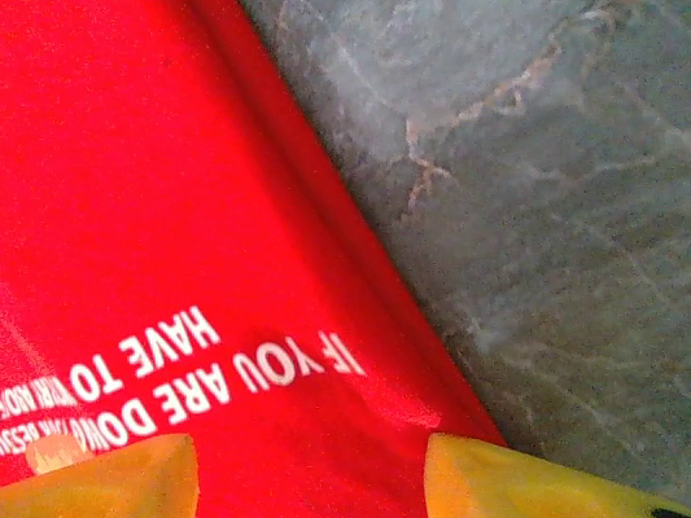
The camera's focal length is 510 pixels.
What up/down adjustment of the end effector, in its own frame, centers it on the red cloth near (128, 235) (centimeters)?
up by 3.4

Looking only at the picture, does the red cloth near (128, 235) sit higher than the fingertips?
yes

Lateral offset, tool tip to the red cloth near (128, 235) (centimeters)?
left by 3.7

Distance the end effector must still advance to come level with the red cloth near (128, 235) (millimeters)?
26

